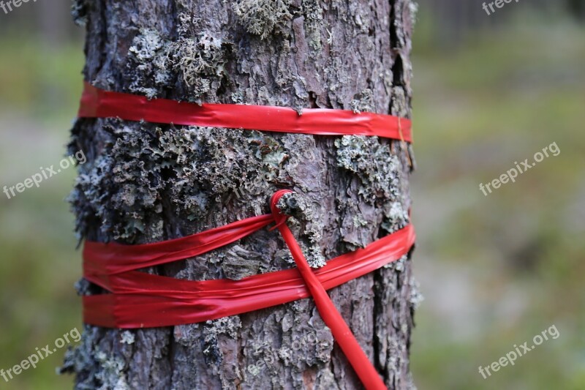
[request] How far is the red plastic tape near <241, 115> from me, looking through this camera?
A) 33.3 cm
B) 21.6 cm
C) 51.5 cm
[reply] C
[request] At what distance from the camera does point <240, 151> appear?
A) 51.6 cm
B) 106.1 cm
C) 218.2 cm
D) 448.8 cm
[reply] A
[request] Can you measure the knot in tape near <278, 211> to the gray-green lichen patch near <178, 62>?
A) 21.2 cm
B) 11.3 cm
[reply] B
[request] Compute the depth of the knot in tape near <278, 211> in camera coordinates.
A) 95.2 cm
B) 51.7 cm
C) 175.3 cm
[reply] B
